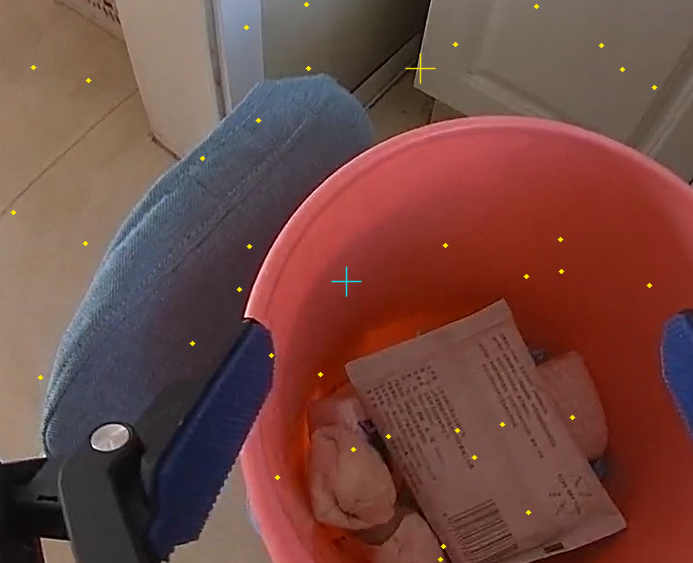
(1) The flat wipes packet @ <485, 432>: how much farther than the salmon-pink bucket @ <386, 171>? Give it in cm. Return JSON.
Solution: {"estimate_cm": 7.1}
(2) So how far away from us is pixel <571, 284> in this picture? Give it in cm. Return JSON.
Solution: {"estimate_cm": 27.1}
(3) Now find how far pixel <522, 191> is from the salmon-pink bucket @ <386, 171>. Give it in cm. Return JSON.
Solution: {"estimate_cm": 6.9}
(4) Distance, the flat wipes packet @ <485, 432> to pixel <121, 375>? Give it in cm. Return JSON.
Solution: {"estimate_cm": 17.8}
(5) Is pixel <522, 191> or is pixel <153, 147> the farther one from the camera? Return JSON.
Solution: {"estimate": "pixel <153, 147>"}
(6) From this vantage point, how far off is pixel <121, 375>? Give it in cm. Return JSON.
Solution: {"estimate_cm": 21.0}
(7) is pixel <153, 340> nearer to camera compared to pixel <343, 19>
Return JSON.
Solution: {"estimate": true}
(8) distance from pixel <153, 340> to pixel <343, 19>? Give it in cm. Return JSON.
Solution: {"estimate_cm": 56.8}
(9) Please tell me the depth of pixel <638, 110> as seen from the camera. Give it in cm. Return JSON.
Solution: {"estimate_cm": 55.1}
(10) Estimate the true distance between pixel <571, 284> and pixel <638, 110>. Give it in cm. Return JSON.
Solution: {"estimate_cm": 40.6}
